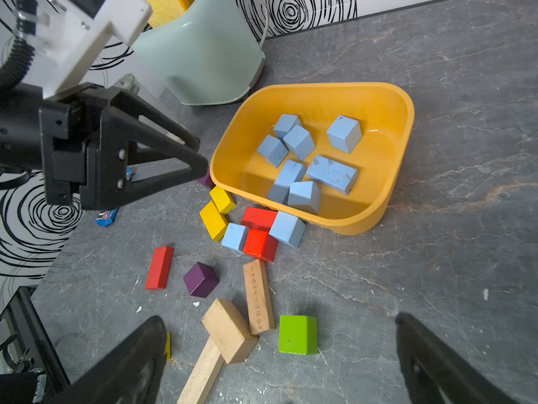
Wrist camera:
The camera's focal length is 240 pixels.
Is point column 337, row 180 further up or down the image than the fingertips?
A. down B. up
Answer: B
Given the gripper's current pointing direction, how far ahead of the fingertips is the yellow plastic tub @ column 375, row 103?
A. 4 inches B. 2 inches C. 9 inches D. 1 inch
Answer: C
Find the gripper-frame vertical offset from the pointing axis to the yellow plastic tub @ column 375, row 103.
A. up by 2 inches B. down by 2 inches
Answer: A
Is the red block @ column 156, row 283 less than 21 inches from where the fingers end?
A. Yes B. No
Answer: A
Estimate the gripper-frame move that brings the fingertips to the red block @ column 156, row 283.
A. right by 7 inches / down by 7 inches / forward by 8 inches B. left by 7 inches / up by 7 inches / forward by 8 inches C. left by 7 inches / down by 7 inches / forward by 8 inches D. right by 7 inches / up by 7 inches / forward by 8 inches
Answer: C
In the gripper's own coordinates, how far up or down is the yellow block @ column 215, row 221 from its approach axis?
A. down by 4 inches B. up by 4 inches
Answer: A
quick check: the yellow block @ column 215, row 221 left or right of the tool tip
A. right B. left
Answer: B
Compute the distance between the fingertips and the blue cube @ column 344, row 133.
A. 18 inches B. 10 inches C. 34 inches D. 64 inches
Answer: B
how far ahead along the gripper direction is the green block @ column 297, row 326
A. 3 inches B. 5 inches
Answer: A
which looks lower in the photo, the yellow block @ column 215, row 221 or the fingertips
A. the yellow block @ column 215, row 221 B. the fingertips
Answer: B
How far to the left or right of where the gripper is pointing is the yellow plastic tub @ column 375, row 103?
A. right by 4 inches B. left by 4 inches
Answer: A
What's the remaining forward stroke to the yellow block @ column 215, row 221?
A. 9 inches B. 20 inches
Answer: A
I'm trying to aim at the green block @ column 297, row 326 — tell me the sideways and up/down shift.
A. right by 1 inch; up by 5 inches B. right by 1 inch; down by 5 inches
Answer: B
